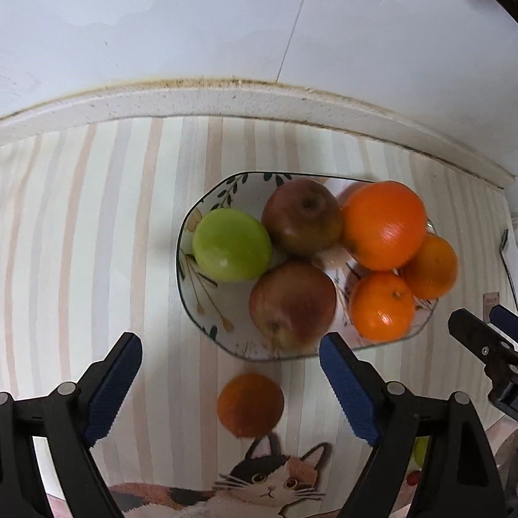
A curtain is lowered over the photo from its top edge. Which of the large orange at pixel <383, 215> or the smaller orange at pixel <249, 406> gets covered first?
Answer: the large orange
A crop window starts centred on the image; to bring it closer to the large orange at pixel <383, 215>, should it slide left or right?
Answer: right
Sweeping your gaze up the frame from its lower edge, which would you notice first, the green apple at pixel <231, 242> or the smaller orange at pixel <249, 406>?
Answer: the smaller orange
Turn the picture a quarter turn counterclockwise: would the large orange at pixel <383, 215> be above or below the smaller orange at pixel <249, 406>?
Answer: above
